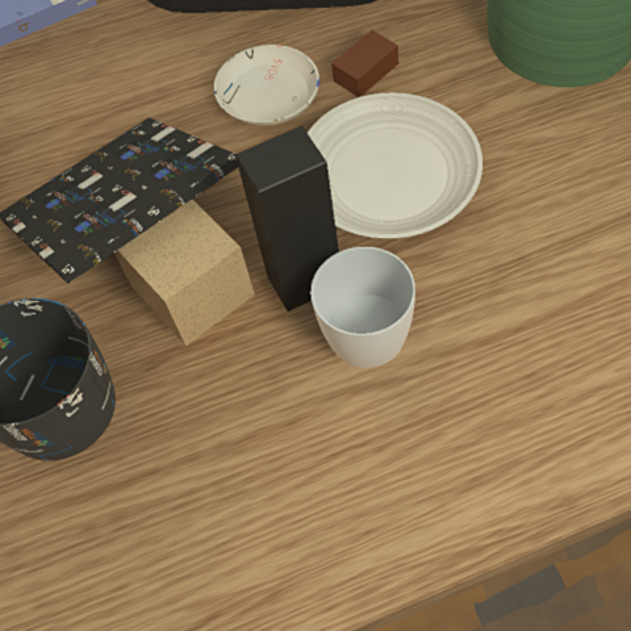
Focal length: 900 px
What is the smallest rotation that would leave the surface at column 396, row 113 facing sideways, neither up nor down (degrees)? 63
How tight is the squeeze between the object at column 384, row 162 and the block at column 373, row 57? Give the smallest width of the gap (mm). 14
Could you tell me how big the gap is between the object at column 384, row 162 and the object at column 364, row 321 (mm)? 39
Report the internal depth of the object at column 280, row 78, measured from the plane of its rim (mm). 12
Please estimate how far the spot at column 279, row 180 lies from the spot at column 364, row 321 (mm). 133
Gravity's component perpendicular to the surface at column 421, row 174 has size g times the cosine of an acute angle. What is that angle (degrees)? 0
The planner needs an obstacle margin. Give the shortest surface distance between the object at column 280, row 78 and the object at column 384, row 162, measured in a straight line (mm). 17
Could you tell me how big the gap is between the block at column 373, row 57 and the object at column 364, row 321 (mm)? 183
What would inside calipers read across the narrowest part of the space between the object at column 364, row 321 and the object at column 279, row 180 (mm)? 10
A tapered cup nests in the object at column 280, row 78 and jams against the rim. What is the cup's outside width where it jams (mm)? 79
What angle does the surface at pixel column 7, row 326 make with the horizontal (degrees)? 88
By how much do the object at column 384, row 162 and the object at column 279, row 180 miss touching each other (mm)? 16
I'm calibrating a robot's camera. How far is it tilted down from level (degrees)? 59
